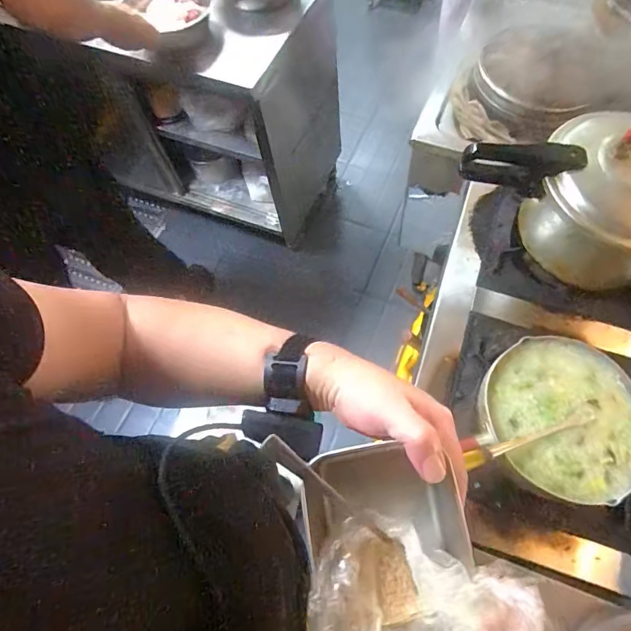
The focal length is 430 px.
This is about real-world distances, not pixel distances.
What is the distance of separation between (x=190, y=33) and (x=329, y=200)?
2.551 feet

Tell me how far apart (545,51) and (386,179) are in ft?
2.791

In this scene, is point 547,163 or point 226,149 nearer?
point 547,163

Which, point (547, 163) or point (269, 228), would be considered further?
point (269, 228)

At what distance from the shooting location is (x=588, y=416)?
1.832 ft

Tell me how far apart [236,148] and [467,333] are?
97.3cm

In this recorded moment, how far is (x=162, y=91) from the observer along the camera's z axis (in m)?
1.232

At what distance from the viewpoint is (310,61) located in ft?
3.666

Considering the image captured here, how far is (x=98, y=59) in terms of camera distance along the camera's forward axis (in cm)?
116.4

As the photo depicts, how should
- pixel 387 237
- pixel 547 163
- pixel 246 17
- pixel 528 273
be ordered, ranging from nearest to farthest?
pixel 547 163 < pixel 528 273 < pixel 246 17 < pixel 387 237

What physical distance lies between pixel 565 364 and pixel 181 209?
4.893ft

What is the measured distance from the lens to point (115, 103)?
1.311 m

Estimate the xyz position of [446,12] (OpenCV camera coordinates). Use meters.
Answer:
(0.435, -0.999, 1.372)

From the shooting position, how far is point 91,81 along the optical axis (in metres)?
1.248

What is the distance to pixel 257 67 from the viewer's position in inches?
39.32

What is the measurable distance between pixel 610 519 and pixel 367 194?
134.2 cm

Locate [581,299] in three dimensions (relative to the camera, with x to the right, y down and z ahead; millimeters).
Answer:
(443, -27, 680)

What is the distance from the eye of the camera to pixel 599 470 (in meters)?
0.534

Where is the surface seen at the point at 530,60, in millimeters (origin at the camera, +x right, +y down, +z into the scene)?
(436, -517, 829)

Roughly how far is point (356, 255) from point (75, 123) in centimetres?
101.7

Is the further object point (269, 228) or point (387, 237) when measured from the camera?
point (387, 237)

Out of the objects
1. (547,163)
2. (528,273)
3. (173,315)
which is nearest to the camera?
(173,315)

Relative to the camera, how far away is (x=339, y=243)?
1.661m
